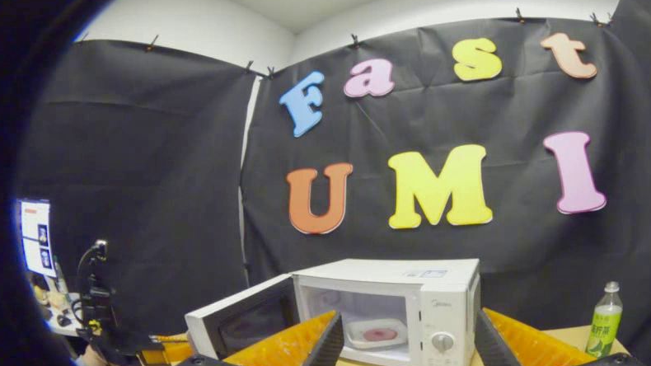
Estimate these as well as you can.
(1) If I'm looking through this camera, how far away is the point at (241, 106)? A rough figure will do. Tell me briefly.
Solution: Estimated at 131 cm.
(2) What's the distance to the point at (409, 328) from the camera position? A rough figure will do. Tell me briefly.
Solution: Maybe 42 cm.
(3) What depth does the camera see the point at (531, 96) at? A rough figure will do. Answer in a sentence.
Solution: It's roughly 65 cm from the lens.
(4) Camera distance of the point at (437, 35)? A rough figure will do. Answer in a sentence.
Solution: The camera is 93 cm from the point at (437, 35).
